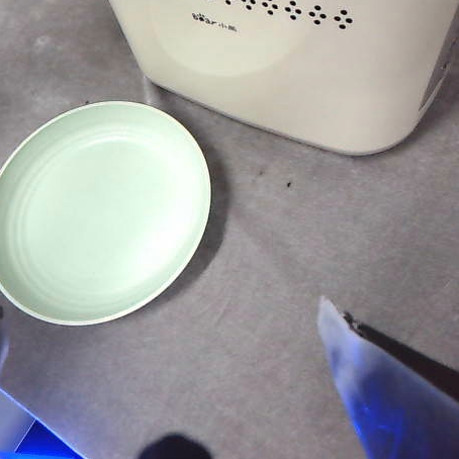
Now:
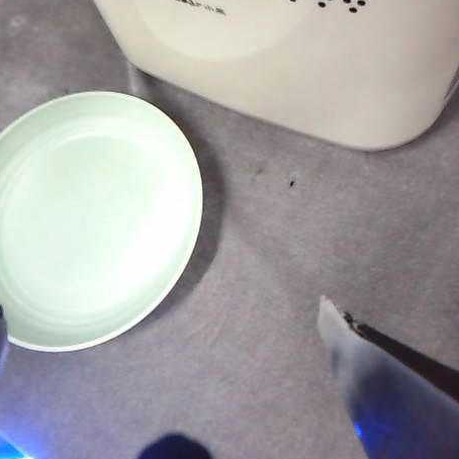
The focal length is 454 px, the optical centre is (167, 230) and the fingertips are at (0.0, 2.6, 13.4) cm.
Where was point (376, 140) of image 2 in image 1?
[362, 143]
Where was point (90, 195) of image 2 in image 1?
[107, 193]
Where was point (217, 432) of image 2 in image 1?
[221, 399]
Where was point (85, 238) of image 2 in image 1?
[102, 230]
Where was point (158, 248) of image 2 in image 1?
[169, 238]
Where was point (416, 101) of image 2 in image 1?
[395, 109]
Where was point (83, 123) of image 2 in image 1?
[102, 130]
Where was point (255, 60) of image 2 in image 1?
[259, 72]
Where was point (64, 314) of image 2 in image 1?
[82, 296]
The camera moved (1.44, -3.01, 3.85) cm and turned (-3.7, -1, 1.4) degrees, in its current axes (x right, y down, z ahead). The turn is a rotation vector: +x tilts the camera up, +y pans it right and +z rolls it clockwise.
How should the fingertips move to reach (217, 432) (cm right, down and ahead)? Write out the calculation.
Match in image 1: (221, 399)
Lens distortion: small
With the camera's turn undone = (221, 399) rotated by (3.7, 1, -1.4) degrees = (231, 365)
Parallax in y = 365 - 432 = -67 px
Pixels from centre = 365 - 230 = 135 px
Depth = (focal length * move down - pixels from centre * move ahead) / parallax = (454 * (-3.01) - 135 * 3.85) / (-67) = (-1366.54 - 519.75) / (-67) = -1886.29 / (-67) = 28.2 cm
Right of the camera = (x - centre x) * depth / focal length = (217 - 167) * 28.2 / 454 = 3.1 cm
Down from the camera = (y - centre y) * depth / focal length = (432 - 230) * 28.2 / 454 = 12.5 cm
From the fingertips = (right, down, depth) - fingertips = (3.1, 12.5, 28.2) - (0.0, 2.6, 13.4) = (3.1, 9.9, 14.8) cm
Between the fingers? no
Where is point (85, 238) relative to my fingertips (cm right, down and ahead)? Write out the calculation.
Match in image 1: (102, 230)
Lens distortion: small
With the camera's turn undone = (102, 230) rotated by (3.7, 1, -1.4) degrees = (110, 202)
Parallax in y = 202 - 238 = -36 px
Pixels from centre = 202 - 230 = -28 px
Depth = (focal length * move down - pixels from centre * move ahead) / parallax = (454 * (-3.01) - (-28) * 3.85) / (-36) = (-1366.54 - (-107.8)) / (-36) = -1258.74 / (-36) = 35.0 cm
Right of the camera = (x - centre x) * depth / focal length = (85 - 167) * 35.0 / 454 = -6.3 cm
Down from the camera = (y - centre y) * depth / focal length = (238 - 230) * 35.0 / 454 = 0.6 cm
From the fingertips = (right, down, depth) - fingertips = (-6.3, 0.6, 35.0) - (0.0, 2.6, 13.4) = (-6.3, -2.0, 21.6) cm
Between the fingers? no
